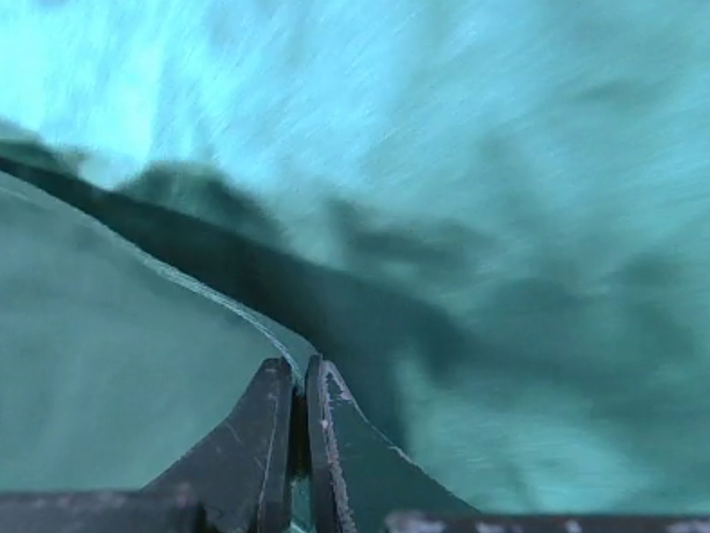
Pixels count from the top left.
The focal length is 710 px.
Depth-wise, of the spot at pixel (480, 58) and the spot at pixel (148, 126), the nearer is the spot at pixel (480, 58).
Of the two, the spot at pixel (150, 323) and the spot at pixel (555, 371), the farther is the spot at pixel (150, 323).
A string stretched from the spot at pixel (150, 323) to the spot at pixel (148, 126) would measure 5.9 centimeters.
Compared with the spot at pixel (521, 42), the spot at pixel (236, 316) is farther from the lens by 4.3 centimeters.
In camera coordinates, the spot at pixel (588, 247) has a depth of 15.9 centimeters.
